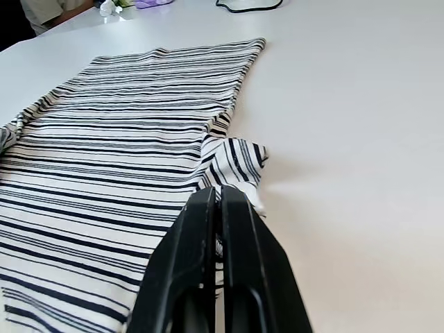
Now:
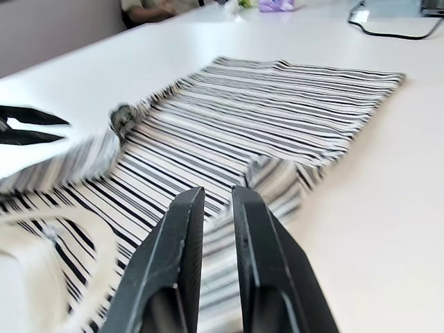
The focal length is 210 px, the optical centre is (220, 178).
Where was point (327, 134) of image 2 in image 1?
[208, 105]
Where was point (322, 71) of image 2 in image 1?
[197, 51]
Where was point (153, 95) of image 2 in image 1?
[25, 112]
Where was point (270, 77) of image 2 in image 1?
[150, 66]
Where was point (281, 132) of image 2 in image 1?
[166, 114]
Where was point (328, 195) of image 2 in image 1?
hidden
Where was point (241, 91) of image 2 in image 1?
[123, 85]
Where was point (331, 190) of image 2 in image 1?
hidden
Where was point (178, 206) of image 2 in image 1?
on the gripper
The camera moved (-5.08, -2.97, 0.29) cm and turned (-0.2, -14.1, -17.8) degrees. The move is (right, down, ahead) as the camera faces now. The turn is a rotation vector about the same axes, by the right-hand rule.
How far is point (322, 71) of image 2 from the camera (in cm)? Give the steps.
Same point in image 1: (197, 51)
Lens distortion: small
Corrected for the turn = (197, 51) rotated by (0.2, 14.1, 17.8) degrees = (290, 54)
Parallax in x = 290 - 322 = -32 px
Pixels from centre = 290 - 220 = 70 px
Depth = (focal length * move right - pixels from centre * move ahead) / parallax = (210 * (-5.08) - 70 * 0.29) / (-32) = (-1066.8 - 20.3) / (-32) = -1087.1 / (-32) = 34.0 cm
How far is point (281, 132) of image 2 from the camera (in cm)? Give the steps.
Same point in image 1: (166, 114)
Lens distortion: small
Corrected for the turn = (166, 114) rotated by (0.2, 14.1, 17.8) degrees = (240, 109)
Parallax in x = 240 - 281 = -41 px
Pixels from centre = 240 - 220 = 20 px
Depth = (focal length * move right - pixels from centre * move ahead) / parallax = (210 * (-5.08) - 20 * 0.29) / (-41) = (-1066.8 - 5.8) / (-41) = -1072.6 / (-41) = 26.2 cm
